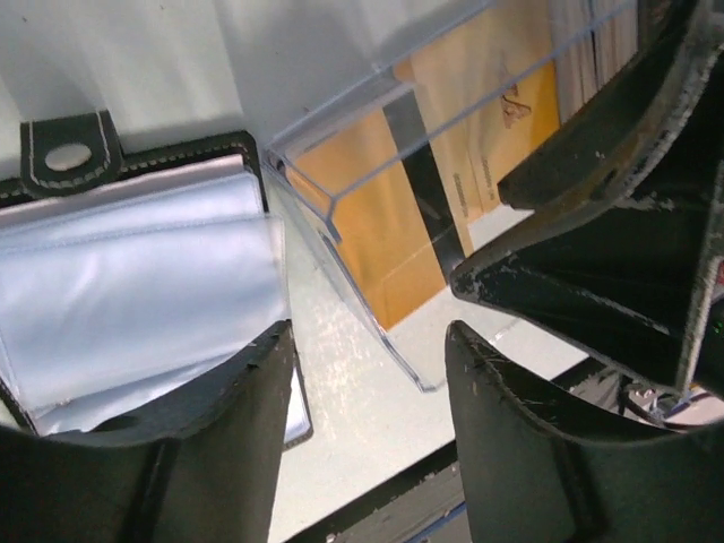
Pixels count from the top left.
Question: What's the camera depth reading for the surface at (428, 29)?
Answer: Roughly 18.6 cm.

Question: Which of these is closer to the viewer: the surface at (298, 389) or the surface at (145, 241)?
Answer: The surface at (145, 241) is nearer.

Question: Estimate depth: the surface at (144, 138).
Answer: Roughly 15.6 cm.

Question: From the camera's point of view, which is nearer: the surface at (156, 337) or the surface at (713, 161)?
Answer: The surface at (713, 161) is in front.

